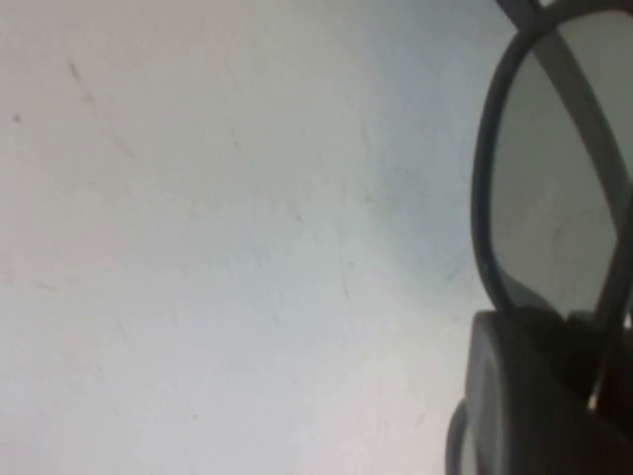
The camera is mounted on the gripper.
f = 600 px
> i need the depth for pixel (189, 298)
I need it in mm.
about 222 mm
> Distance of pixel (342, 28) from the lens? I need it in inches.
about 7.3 in
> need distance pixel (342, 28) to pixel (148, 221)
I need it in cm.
about 9.3 cm
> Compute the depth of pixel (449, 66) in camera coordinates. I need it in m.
about 0.193 m
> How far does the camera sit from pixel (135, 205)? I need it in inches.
about 8.3 in
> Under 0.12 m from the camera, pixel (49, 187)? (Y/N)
N
